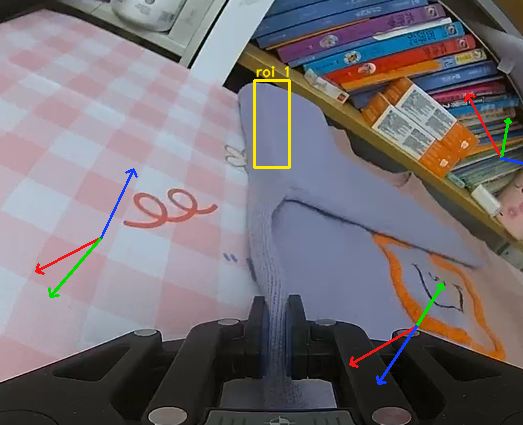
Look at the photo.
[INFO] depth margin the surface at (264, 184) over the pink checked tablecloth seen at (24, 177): 10.1 cm
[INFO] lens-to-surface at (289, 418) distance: 6.0 cm
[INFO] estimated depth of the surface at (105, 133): 21.6 cm
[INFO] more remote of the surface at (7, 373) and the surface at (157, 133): The surface at (157, 133)
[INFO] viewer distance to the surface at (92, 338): 12.1 cm
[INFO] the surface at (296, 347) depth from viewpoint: 9.7 cm
